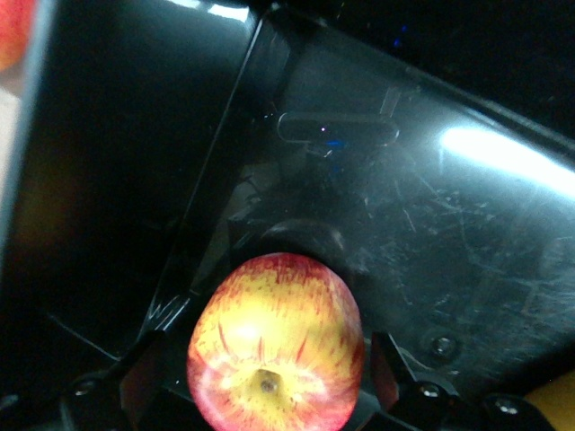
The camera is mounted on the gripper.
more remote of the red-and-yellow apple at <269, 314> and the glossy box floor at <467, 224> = The glossy box floor
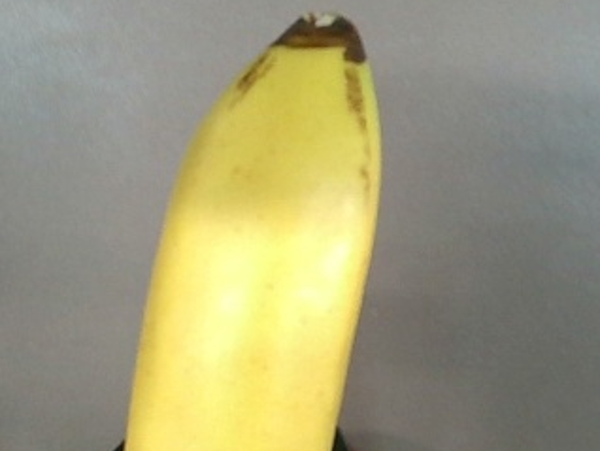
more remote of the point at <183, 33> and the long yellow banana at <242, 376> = The point at <183, 33>
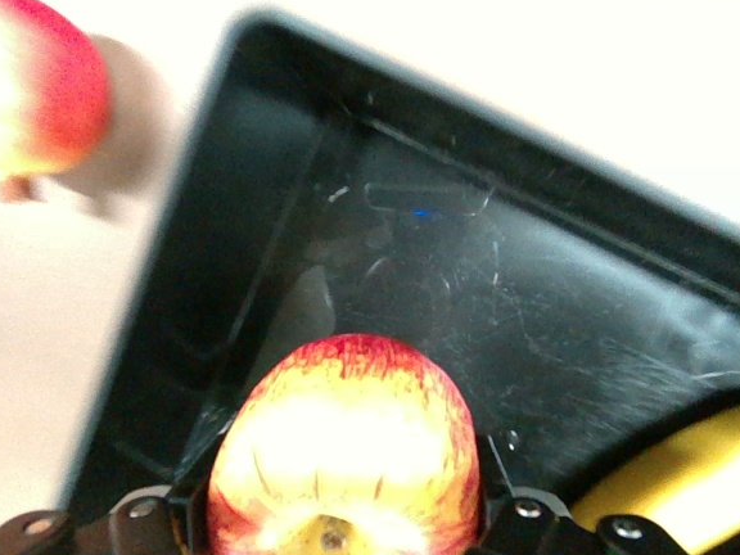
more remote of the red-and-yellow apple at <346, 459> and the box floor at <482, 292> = The box floor
